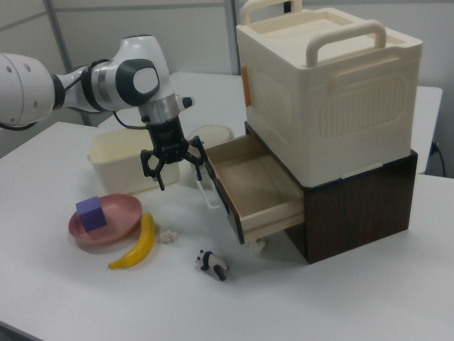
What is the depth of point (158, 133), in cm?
94.1
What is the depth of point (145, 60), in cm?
85.8
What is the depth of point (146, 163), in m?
0.987
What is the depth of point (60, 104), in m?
0.816
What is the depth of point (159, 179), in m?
1.006
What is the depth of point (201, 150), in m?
0.990
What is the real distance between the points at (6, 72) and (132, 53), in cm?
29.1
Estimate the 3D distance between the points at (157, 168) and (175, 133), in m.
0.100
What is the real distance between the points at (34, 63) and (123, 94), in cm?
19.5
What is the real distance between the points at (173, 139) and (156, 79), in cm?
14.5
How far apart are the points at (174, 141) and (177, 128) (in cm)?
2.8
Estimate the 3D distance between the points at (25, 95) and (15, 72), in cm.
3.4
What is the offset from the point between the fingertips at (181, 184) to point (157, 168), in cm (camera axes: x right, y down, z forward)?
-5.2, -3.7, -3.5
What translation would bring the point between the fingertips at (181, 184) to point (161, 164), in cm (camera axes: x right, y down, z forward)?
-4.3, -4.7, -4.2
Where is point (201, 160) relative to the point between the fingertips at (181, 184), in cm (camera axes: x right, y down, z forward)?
4.7, -5.7, -2.4
